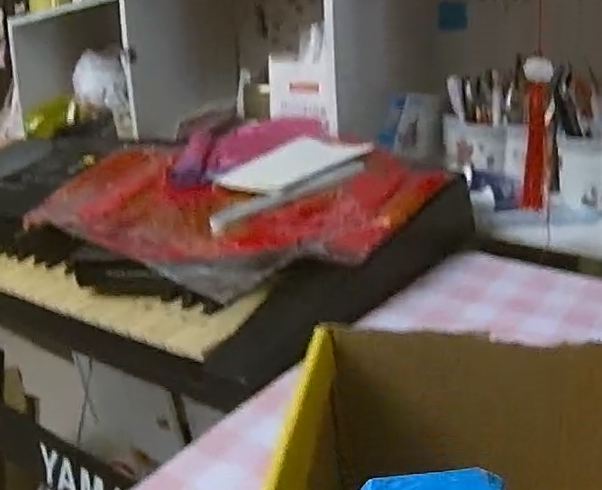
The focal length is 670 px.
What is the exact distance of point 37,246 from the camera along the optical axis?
746 mm

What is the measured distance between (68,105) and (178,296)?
0.808 m

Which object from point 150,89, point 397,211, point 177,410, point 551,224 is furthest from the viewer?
point 177,410

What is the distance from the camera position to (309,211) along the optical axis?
0.601m

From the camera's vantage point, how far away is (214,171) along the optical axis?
71.1cm

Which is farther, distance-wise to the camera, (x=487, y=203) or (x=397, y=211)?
(x=487, y=203)

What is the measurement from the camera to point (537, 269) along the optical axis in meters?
0.602

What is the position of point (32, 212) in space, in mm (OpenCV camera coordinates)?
(-338, -50, 801)

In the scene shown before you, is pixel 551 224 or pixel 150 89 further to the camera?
pixel 150 89

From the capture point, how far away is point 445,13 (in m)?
0.903

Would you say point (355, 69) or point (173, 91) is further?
point (173, 91)

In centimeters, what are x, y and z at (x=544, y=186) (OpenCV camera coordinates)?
(22.0, -5.8, 58.7)

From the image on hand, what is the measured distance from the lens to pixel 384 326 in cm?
53.0

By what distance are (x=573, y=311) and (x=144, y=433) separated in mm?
964

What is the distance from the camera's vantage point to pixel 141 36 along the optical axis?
3.273 ft

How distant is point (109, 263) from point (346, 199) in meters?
0.222

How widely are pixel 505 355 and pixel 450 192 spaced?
388 mm

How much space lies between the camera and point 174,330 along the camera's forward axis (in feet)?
1.739

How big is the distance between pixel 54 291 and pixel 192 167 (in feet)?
0.626

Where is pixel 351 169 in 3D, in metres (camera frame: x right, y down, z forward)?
(0.049, -0.076, 0.670)

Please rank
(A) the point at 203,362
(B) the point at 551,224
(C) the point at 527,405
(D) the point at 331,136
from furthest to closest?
1. (D) the point at 331,136
2. (B) the point at 551,224
3. (A) the point at 203,362
4. (C) the point at 527,405

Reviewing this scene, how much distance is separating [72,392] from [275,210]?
1345 millimetres

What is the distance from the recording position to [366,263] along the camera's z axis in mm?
546
